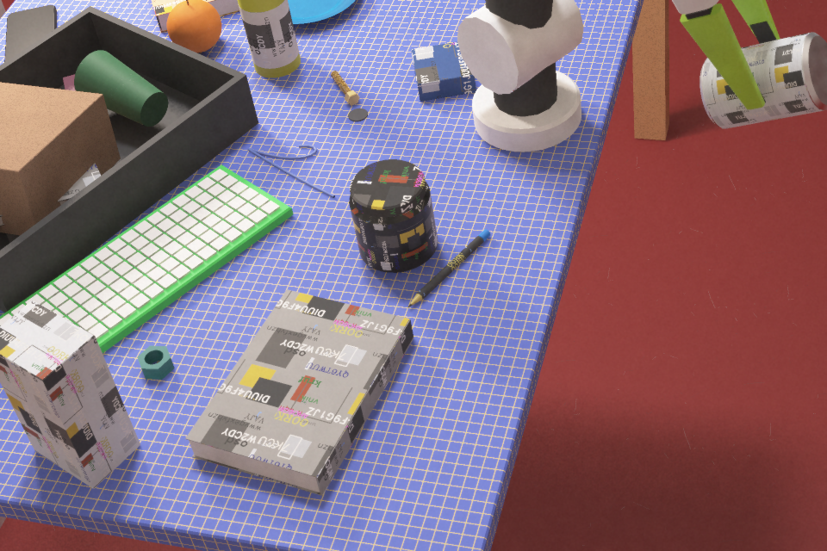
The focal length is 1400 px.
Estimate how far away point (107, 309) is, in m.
1.519
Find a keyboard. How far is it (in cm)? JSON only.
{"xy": [161, 256], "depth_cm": 156.9}
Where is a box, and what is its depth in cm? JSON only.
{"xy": [65, 393], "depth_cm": 128.1}
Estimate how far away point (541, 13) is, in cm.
154.3
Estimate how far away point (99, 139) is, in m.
1.673
